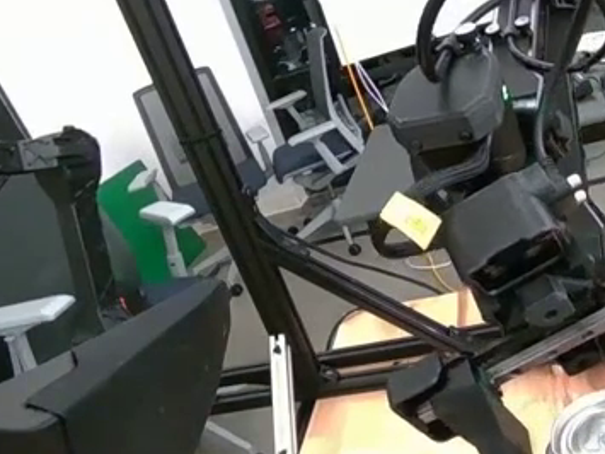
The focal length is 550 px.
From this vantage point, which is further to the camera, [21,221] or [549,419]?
[21,221]

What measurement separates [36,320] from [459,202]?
4.835 ft

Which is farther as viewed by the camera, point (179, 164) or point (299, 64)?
point (299, 64)

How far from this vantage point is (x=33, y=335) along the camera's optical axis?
5.379ft

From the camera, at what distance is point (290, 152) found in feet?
10.033

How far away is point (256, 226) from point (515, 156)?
1.283 ft

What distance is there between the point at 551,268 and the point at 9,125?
2491 mm

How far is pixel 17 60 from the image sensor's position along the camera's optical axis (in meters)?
2.664

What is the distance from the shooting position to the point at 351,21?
309.5 centimetres

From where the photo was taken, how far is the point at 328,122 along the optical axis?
2.916m

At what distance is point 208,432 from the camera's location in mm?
2067

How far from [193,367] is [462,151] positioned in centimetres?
21.4

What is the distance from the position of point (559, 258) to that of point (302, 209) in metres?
3.189

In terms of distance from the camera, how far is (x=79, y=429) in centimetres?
6.7

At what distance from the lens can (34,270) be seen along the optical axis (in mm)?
1750

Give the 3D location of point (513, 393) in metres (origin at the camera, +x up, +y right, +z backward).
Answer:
(-0.187, 0.237, -0.596)

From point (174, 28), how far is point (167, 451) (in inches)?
21.44

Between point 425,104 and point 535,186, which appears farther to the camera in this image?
point 425,104

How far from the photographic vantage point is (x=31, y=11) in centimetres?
275.0

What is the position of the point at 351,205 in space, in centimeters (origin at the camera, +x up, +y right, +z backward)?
(4.4, 10.4, -111.9)

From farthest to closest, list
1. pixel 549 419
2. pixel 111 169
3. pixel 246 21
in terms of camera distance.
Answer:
pixel 246 21, pixel 111 169, pixel 549 419

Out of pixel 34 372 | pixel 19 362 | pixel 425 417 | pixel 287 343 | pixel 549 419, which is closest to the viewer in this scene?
pixel 34 372

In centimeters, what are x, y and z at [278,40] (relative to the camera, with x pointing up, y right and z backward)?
(118.7, -13.9, -353.4)
